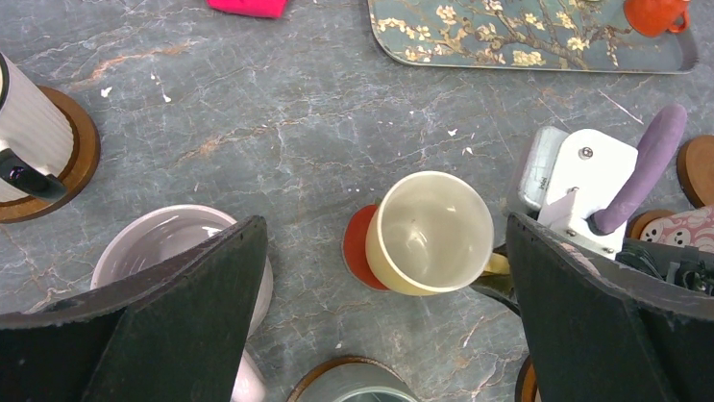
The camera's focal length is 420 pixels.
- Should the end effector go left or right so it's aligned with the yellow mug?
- right
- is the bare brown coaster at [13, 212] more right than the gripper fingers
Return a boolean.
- false
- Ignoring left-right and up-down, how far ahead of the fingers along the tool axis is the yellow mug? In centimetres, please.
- 10.6 cm
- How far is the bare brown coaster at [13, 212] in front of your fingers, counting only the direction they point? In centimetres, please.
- 8.6 cm
